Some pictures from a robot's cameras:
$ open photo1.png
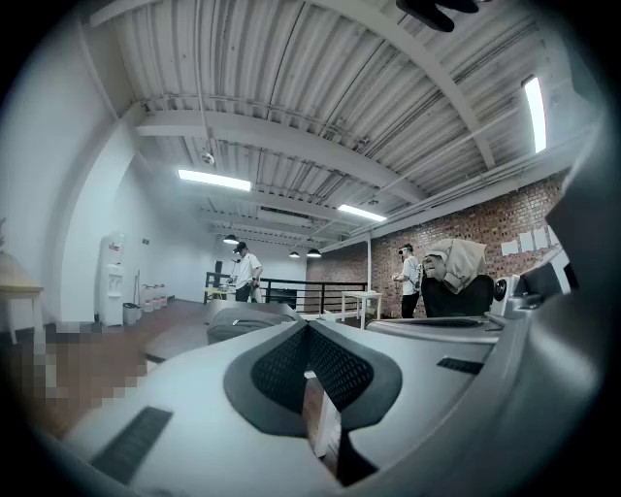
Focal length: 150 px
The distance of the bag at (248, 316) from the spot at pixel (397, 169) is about 11 ft.
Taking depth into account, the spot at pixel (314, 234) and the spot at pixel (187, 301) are 17 ft apart.
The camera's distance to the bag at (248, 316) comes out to 2 ft.
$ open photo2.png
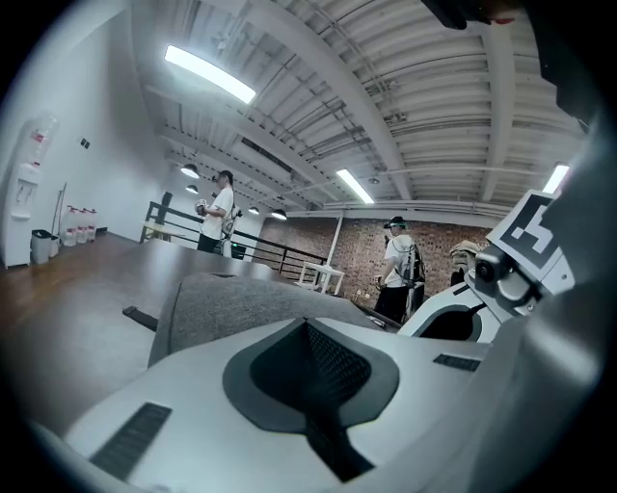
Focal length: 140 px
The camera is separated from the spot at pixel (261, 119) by 8 ft.
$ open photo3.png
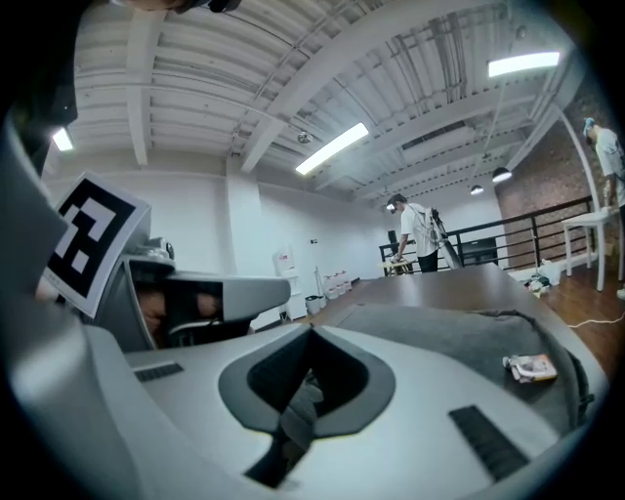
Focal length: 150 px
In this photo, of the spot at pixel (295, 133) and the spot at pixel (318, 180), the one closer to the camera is the spot at pixel (295, 133).
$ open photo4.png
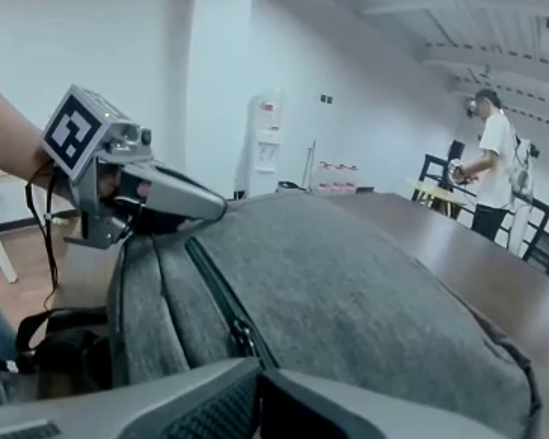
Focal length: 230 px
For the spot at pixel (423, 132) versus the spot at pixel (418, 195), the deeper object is the spot at pixel (423, 132).
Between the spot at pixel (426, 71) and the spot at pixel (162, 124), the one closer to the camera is the spot at pixel (162, 124).
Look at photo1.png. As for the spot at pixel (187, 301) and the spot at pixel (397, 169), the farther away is the spot at pixel (187, 301).
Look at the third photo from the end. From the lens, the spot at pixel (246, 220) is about 19 ft away.
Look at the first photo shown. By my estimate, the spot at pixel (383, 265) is 14 ft from the camera.
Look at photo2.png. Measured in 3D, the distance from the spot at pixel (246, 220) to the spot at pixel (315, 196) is 10 ft.
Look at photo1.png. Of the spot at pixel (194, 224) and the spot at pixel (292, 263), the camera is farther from the spot at pixel (292, 263).
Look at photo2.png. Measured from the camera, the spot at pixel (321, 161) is 11 ft away.
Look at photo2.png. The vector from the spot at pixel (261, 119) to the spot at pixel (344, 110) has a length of 5 ft.
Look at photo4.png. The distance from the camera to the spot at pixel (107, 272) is 1 ft.
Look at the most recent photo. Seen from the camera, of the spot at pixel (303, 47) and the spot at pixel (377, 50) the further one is the spot at pixel (377, 50).
